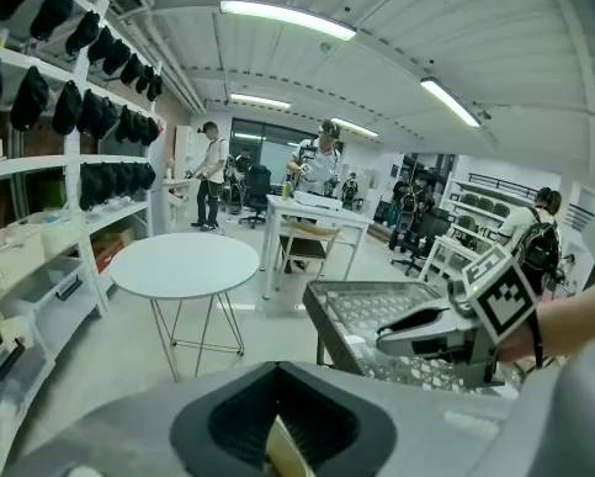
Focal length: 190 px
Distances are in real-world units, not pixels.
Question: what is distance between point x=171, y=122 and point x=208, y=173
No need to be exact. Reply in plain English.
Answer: The real-world distance between point x=171, y=122 and point x=208, y=173 is approximately 1.9 metres.

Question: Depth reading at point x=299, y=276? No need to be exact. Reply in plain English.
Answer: The camera sees point x=299, y=276 at a depth of 1.9 metres.

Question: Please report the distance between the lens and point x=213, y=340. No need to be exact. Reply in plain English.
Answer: The camera is separated from point x=213, y=340 by 0.9 metres.

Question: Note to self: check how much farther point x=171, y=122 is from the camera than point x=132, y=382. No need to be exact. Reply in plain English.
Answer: Point x=171, y=122 is more remote from the camera than point x=132, y=382 by 2.5 metres.

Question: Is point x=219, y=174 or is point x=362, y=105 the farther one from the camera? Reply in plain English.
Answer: Between point x=219, y=174 and point x=362, y=105, the greater distance from the camera belongs to point x=362, y=105.

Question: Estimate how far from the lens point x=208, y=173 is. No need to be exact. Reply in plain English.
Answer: From the look of it, point x=208, y=173 is 2.5 metres from the camera.

